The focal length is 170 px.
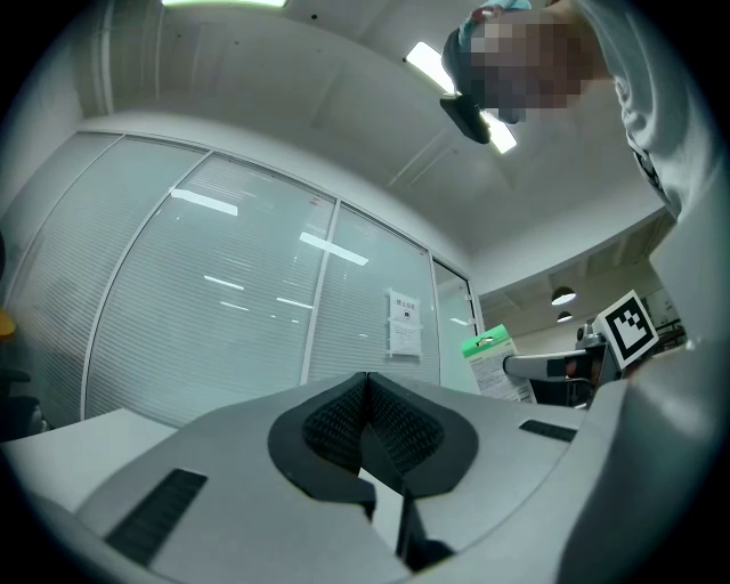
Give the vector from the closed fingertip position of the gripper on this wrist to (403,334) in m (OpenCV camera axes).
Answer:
(0.289, 0.305, 1.236)

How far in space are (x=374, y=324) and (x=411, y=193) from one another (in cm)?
224.6

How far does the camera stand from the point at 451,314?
1960 mm

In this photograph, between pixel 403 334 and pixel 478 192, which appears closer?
pixel 403 334

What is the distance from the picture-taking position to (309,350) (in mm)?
914

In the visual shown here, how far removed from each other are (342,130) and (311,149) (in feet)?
2.639

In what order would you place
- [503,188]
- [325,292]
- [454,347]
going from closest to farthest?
[325,292]
[454,347]
[503,188]

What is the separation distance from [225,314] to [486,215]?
13.117ft

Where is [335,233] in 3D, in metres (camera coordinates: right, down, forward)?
(-0.244, -0.460, 1.332)

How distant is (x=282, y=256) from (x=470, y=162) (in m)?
3.086

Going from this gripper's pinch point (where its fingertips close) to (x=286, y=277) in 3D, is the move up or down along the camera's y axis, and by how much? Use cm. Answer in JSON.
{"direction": "up", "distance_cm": 13.1}

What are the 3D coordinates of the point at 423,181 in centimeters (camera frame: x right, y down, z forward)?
(96.5, -183.0, 254.1)

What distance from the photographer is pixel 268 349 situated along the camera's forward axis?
0.807 m

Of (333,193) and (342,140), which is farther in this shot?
(342,140)

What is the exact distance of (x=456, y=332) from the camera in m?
1.910

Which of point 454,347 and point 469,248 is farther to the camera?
point 469,248

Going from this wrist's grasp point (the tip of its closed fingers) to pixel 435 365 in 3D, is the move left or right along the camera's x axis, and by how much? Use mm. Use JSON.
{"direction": "right", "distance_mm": 621}

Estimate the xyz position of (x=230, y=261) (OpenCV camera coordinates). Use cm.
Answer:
(-78.3, -16.6, 84.0)

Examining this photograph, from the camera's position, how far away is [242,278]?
2.787 feet

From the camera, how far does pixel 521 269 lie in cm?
202.0

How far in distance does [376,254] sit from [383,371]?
3.146 feet

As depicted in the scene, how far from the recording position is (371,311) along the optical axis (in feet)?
4.116

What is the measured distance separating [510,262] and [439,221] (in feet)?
4.353

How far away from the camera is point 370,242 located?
1.521m

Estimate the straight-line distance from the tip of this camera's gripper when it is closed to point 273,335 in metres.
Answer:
0.913

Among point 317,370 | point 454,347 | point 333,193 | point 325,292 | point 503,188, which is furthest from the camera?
point 503,188

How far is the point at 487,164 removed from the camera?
2.102m
